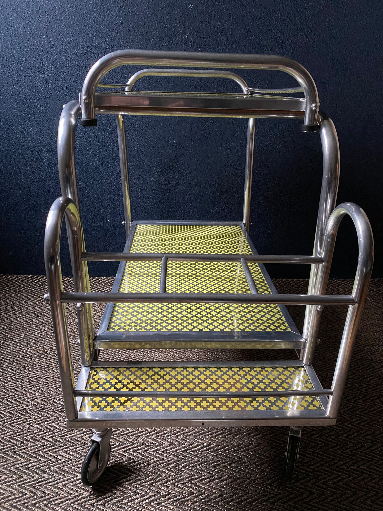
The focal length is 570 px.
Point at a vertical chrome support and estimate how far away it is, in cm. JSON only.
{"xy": [73, 195], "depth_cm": 89.5}
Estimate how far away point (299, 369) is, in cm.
99.0
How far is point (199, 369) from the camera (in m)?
0.981
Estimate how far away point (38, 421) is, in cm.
113.6
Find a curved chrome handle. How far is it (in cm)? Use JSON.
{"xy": [197, 62], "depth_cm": 82.2}
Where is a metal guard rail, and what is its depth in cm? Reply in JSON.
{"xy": [314, 299], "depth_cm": 78.1}
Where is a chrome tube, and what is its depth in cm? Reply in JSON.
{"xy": [210, 297], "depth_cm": 77.2}
